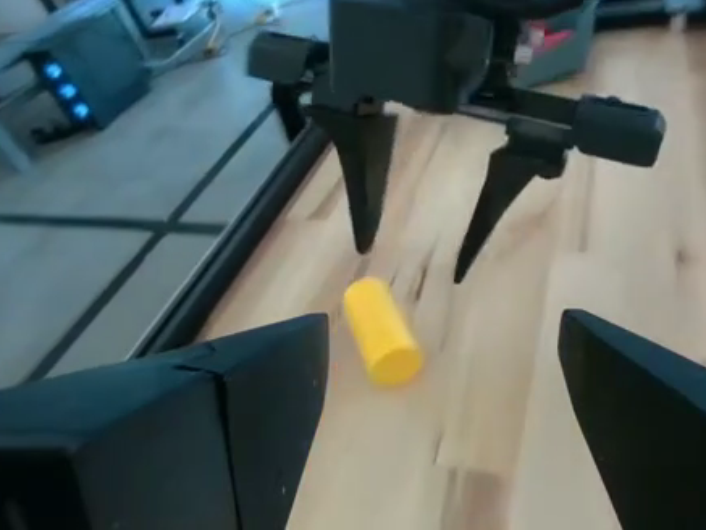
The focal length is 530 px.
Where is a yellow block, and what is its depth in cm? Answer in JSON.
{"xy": [382, 332], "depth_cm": 29.0}
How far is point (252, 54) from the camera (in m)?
0.247
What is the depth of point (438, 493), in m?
0.245
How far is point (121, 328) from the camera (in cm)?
168.6
